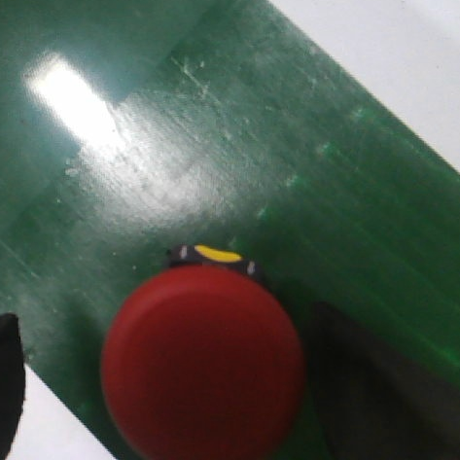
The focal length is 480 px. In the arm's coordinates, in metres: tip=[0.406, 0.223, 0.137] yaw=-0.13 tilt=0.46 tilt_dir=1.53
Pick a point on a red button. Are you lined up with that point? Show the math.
Red button: pixel (203, 360)
Going straight down, the gripper lands at: (172, 346)
Gap right in the image ~ 0.007 m
Gap up in the image ~ -0.002 m
Image right, in the arm's axes = (cos(yaw), sin(yaw)) = (cos(-0.13), sin(-0.13)) = (0.992, -0.130)
Image up, in the arm's axes = (-sin(yaw), cos(yaw)) = (0.130, 0.992)
Move = gap right * image right + gap up * image up = 0.007 * (0.992, -0.130) + (-0.002) * (0.130, 0.992) = (0.007, -0.003) m
Goal = tip + move = (0.406, 0.223) + (0.007, -0.003) = (0.413, 0.220) m
Length of the move = sqrt(0.007**2 + (-0.003)**2) = 0.008 m
Lined up (within 0.02 m)? 0.008 < 0.02, so yes
